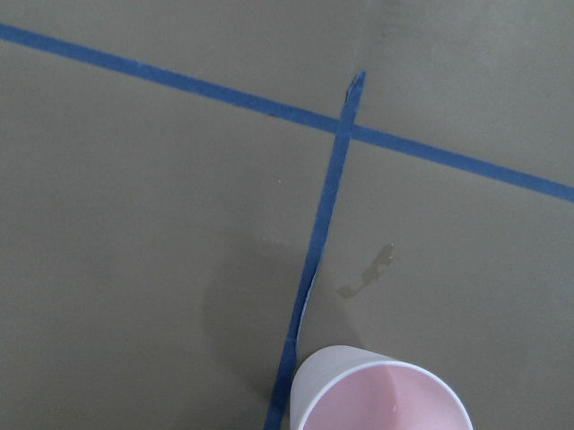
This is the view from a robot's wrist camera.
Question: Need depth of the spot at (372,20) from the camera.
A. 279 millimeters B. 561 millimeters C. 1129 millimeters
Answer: A. 279 millimeters

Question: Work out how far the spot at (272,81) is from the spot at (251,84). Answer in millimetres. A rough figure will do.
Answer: 13 millimeters.

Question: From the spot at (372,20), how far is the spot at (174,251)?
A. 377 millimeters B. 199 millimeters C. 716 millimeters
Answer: B. 199 millimeters

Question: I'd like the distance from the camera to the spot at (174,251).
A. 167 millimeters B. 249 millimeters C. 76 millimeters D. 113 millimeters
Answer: B. 249 millimeters

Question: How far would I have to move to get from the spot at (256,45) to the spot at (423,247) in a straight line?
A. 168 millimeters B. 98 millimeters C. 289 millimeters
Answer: A. 168 millimeters

